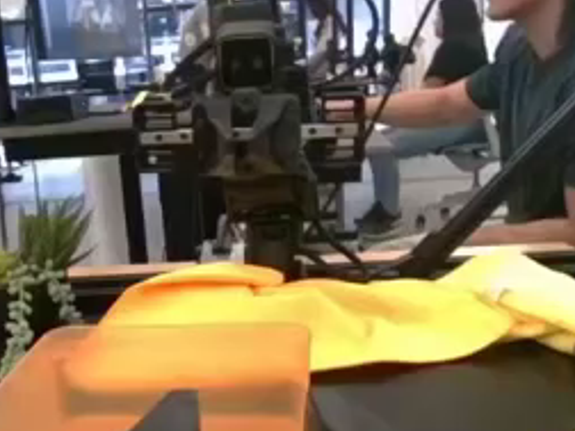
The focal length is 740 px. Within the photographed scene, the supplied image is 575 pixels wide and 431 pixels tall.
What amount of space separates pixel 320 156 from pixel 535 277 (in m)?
0.206

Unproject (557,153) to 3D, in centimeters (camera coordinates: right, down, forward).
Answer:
(26.0, -5.7, 77.2)

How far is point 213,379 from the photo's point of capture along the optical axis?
49.5 cm

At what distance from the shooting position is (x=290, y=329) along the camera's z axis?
0.485 m

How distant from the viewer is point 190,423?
3.57 inches

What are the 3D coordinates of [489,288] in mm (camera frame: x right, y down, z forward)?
(166, 63, 641)

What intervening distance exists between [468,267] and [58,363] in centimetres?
39.4

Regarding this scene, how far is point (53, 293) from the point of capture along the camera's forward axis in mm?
657

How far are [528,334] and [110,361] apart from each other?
33.1 centimetres

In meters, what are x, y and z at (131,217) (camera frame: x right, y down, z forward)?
(-0.356, 0.005, 1.656)

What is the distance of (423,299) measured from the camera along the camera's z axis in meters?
0.669

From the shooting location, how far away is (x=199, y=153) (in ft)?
1.909

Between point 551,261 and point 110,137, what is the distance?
0.827 metres

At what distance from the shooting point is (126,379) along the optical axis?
19.90 inches

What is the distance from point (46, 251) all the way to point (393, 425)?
36.3 cm

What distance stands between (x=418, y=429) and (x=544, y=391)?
0.109m

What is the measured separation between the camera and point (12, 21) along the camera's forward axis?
144.0 cm

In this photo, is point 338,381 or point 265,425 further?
point 338,381

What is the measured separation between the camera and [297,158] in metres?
0.581
